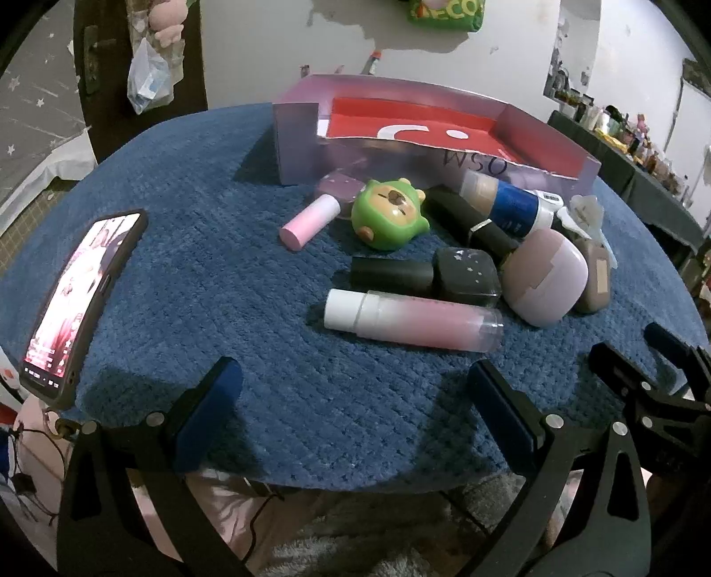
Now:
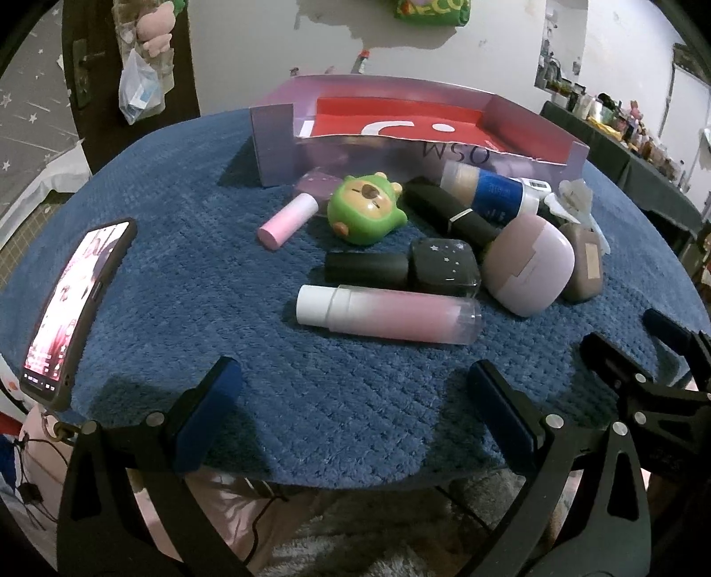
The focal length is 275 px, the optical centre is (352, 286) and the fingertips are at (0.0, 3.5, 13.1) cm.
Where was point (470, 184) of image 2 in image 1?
[489, 195]
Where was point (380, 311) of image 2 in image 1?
[408, 318]
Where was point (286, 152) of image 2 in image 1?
[307, 152]
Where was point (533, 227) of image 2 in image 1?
[552, 242]
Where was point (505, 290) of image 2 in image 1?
[522, 302]
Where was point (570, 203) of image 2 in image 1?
[581, 217]
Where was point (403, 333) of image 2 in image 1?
[429, 340]
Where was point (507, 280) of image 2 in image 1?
[525, 292]
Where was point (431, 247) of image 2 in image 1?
[455, 256]
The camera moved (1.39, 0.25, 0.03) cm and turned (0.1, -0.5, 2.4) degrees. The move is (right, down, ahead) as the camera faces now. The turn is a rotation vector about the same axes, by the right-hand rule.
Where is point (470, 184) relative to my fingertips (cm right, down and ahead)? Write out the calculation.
Same point in image 1: (489, 195)
Lens distortion: too large to triangulate
Depth by eye ≈ 17.1 cm
Right of the camera ≈ 8.2 cm
Down from the camera ≈ -7.2 cm
Offset = (right, down, depth) − fingertips = (8.2, -7.2, 17.1) − (0.0, 3.5, 13.1) = (8.2, -10.7, 4.0) cm
Between the fingers? no
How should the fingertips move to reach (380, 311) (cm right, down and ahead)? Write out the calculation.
Same point in image 1: (408, 318)
Lens distortion: small
Without the rotation = (408, 318) rotated by (-0.1, 0.5, -2.4) degrees = (412, 316)
Shift in x = 412 − 380 = 32 px
Pixels from centre = 412 − 352 = 60 px
Depth = (focal length × move right − pixels from centre × move ahead) / shift = (275 × 1.39 − 60 × 0.03) / 32 = (382.25 − 1.8) / 32 = 380.45 / 32 = 11.9 cm
Right of the camera = (x − centre x) × depth / focal length = (380 − 352) × 11.9 / 275 = 1.2 cm
Down from the camera = (y − centre y) × depth / focal length = (311 − 286) × 11.9 / 275 = 1.1 cm
Offset = (right, down, depth) − fingertips = (1.2, 1.1, 11.9) − (0.0, 3.5, 13.1) = (1.2, -2.4, -1.2) cm
Between the fingers? no
